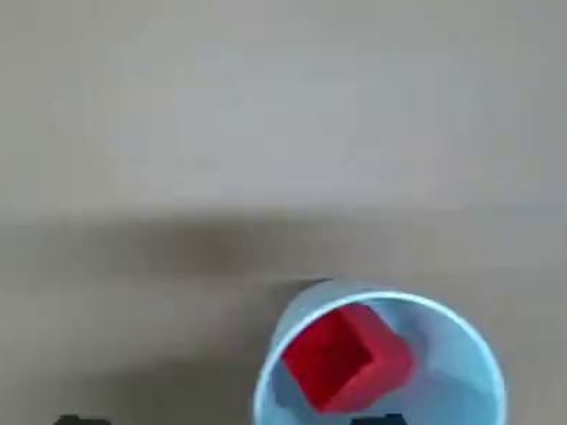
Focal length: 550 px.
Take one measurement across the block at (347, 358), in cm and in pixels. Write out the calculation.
Actual size ≈ 4.3 cm
Opposite edges: (301, 390), (392, 329)
Apparent size = sqrt((392 - 301)^2 + (390 - 329)^2) = 110 px
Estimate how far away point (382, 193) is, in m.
0.242
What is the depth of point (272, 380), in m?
0.205
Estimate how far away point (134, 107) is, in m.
0.233
